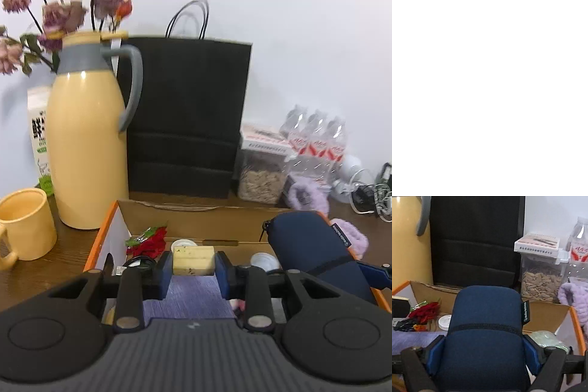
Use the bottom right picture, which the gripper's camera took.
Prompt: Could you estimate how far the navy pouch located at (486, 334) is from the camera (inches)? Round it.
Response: around 5 in

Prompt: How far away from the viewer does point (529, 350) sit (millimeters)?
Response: around 109 mm

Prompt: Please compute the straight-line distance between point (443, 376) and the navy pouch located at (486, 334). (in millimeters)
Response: around 37 mm

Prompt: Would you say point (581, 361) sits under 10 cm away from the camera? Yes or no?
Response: yes

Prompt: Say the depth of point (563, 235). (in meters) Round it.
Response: around 0.51 m

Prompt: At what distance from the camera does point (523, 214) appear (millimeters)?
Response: around 448 mm

